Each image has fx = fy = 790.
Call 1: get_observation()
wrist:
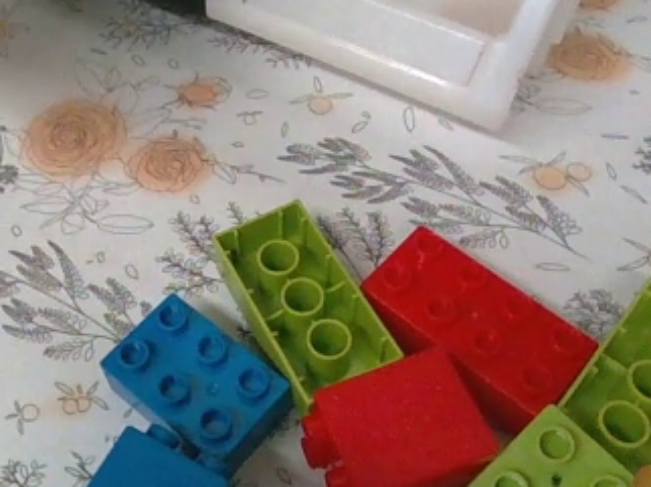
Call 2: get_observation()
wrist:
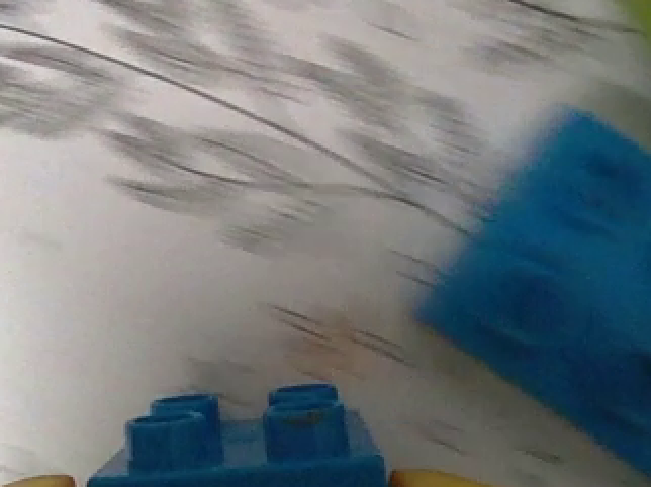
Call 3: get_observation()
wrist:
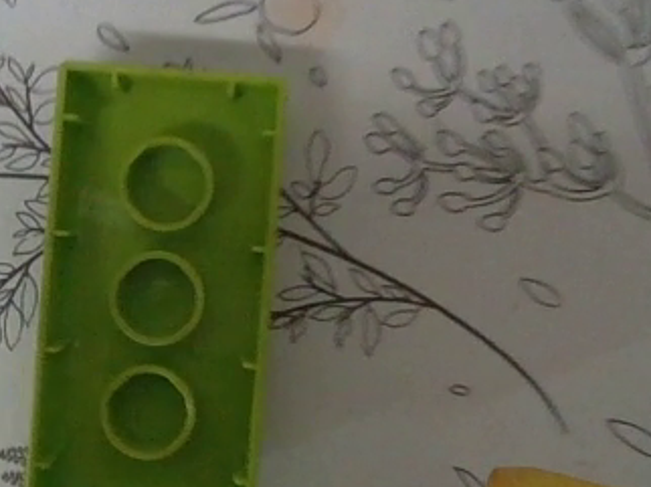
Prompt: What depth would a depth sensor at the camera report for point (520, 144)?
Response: 0.126 m

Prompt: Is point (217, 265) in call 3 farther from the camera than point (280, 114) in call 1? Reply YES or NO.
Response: NO

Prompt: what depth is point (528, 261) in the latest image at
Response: 0.127 m

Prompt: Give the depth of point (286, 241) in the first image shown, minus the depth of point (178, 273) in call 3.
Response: 0.156 m

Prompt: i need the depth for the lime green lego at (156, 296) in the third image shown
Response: 0.109 m

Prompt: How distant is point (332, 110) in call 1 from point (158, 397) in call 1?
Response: 0.142 m

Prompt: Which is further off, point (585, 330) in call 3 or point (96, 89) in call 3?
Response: point (585, 330) in call 3

